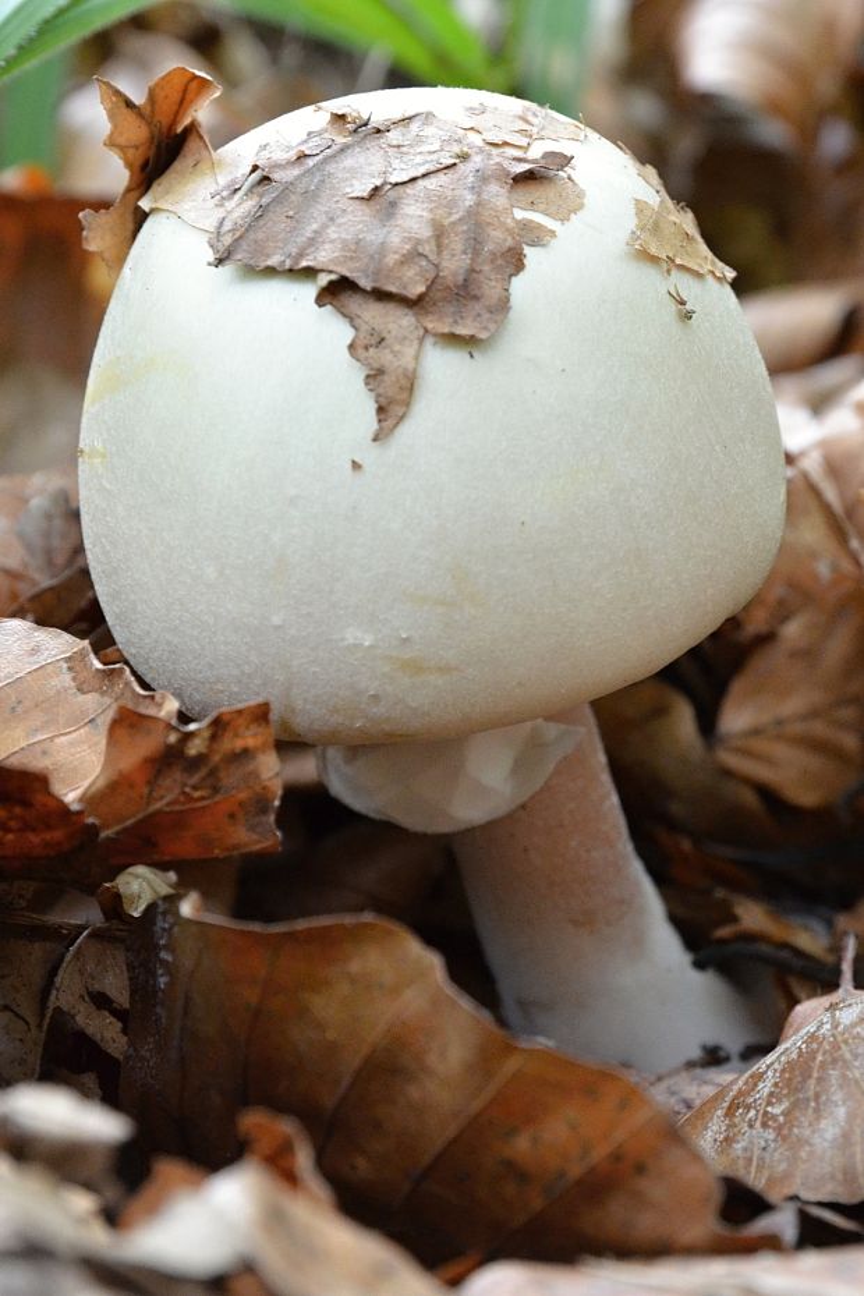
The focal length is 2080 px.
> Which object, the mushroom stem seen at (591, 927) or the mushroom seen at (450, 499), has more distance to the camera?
The mushroom stem.
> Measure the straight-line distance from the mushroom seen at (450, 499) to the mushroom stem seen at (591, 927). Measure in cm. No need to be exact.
About 7 centimetres.
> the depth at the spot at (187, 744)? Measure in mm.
About 170 millimetres.
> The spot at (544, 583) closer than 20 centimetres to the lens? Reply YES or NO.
YES.
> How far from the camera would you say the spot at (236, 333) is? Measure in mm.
About 166 millimetres.
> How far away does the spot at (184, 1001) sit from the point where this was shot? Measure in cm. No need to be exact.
About 16 centimetres.
